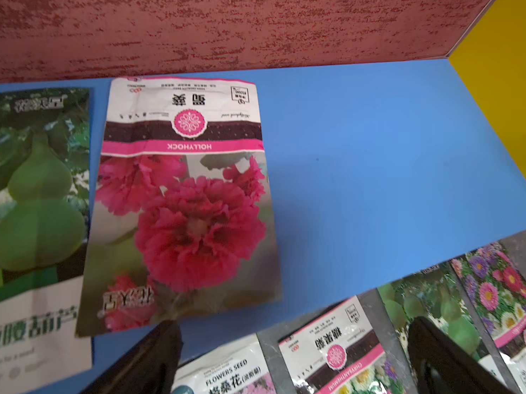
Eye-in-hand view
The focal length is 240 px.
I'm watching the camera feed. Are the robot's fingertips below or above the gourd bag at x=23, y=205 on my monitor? The robot's fingertips appear below the gourd bag at x=23, y=205 in the frame.
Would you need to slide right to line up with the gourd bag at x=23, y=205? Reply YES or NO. NO
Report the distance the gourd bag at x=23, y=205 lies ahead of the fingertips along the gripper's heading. 6.0 cm from the fingertips.
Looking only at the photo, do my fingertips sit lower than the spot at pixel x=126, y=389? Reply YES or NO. NO.
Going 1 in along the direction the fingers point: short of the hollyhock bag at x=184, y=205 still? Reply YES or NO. YES
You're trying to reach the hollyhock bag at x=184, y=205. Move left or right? Hmm, left.
